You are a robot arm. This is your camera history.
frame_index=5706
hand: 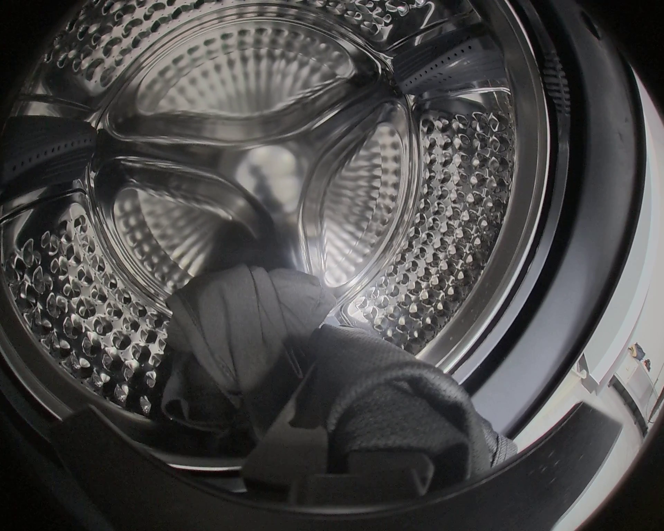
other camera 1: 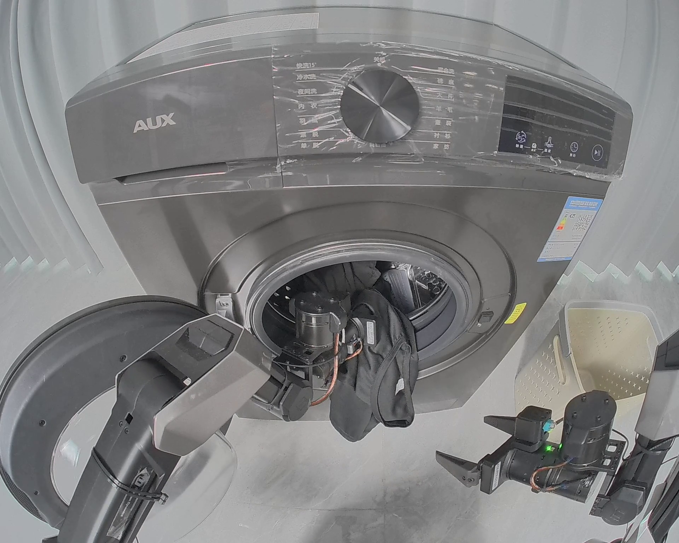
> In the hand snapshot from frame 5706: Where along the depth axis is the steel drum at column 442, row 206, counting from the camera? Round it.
26 centimetres.
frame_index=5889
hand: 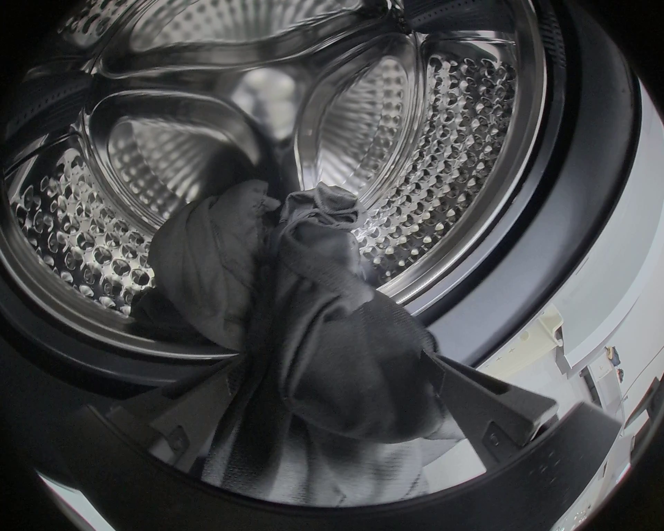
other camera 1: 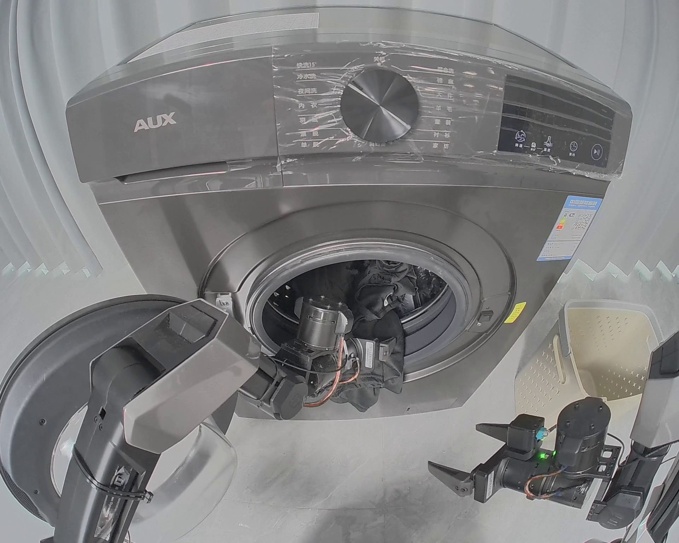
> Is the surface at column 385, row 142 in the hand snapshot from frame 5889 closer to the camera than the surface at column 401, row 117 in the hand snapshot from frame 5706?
No.
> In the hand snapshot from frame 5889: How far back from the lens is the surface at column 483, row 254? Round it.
12 centimetres.
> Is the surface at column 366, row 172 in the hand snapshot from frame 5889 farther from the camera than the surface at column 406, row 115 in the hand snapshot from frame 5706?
Yes.
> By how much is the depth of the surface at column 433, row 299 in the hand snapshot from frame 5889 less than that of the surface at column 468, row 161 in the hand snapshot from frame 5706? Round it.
7 centimetres.
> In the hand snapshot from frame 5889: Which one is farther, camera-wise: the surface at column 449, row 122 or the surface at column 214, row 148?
The surface at column 449, row 122.
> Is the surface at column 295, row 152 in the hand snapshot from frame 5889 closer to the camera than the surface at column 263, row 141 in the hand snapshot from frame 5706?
No.
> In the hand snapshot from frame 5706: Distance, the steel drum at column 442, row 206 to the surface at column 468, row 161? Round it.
8 centimetres.
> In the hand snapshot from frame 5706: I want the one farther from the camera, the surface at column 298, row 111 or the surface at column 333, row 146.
The surface at column 333, row 146.
